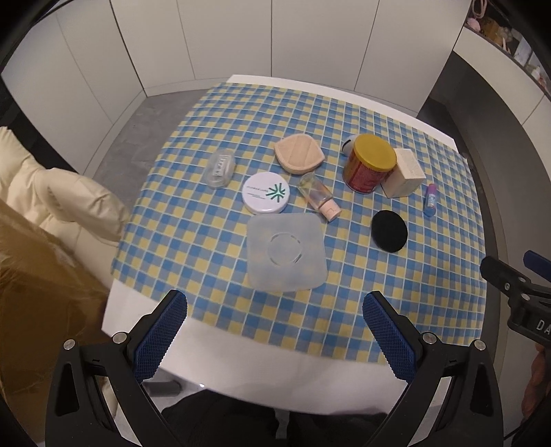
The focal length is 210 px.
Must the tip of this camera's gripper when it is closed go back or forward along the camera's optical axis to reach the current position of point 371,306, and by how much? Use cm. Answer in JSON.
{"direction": "back", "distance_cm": 3.4}

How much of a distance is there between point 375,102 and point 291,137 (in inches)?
9.66

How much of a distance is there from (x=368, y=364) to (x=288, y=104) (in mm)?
413

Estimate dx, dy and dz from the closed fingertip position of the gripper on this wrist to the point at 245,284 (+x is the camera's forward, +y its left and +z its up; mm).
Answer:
(92, 31, -22)

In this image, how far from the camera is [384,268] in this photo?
0.752ft

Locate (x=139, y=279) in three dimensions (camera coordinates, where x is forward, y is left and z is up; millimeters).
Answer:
(219, 167, -58)

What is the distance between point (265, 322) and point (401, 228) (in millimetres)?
202

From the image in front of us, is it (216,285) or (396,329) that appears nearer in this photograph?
(396,329)

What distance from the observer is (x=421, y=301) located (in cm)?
21.3

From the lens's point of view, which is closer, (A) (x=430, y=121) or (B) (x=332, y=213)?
(B) (x=332, y=213)

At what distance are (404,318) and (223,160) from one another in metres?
0.259

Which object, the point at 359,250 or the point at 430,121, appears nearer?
the point at 359,250

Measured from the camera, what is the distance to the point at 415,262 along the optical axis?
0.231 m

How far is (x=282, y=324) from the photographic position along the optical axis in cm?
20.8

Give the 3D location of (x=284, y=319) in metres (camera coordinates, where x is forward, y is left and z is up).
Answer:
(0.210, -0.011, -0.092)

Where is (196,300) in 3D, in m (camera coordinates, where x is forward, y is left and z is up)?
(0.215, 0.086, -0.075)

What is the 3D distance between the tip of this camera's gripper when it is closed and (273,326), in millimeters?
100

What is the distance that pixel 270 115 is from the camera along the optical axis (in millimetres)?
315

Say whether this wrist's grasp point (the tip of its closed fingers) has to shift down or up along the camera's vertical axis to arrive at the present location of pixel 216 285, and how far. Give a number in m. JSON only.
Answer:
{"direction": "down", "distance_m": 0.023}

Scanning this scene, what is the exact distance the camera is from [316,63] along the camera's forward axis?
816mm

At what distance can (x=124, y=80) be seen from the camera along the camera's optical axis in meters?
0.792

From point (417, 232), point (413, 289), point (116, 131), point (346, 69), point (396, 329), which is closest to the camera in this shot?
point (396, 329)

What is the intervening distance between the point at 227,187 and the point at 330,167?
14.3 centimetres

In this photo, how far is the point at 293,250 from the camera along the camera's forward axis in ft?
0.682

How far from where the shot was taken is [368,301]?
0.330 ft

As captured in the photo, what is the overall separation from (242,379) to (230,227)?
17.5cm

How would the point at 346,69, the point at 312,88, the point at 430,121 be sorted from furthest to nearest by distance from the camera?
the point at 430,121 > the point at 346,69 > the point at 312,88
